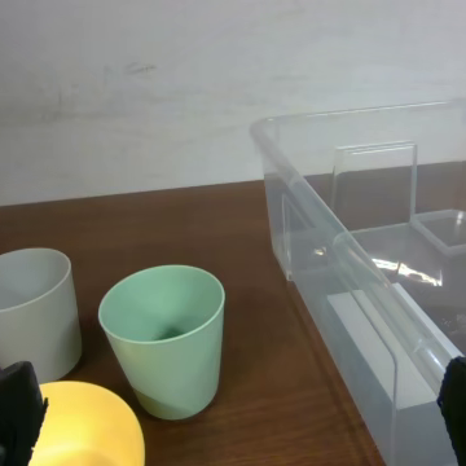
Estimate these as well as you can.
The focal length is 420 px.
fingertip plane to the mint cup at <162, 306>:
18.2 cm
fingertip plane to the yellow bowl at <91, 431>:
10.8 cm
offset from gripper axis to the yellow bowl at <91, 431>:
left by 9.5 cm, then down by 15.1 cm
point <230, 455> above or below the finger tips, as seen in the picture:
below
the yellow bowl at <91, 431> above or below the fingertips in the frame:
below
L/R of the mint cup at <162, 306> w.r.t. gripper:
left
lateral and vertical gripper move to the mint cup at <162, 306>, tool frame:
left by 6.1 cm, then down by 11.0 cm
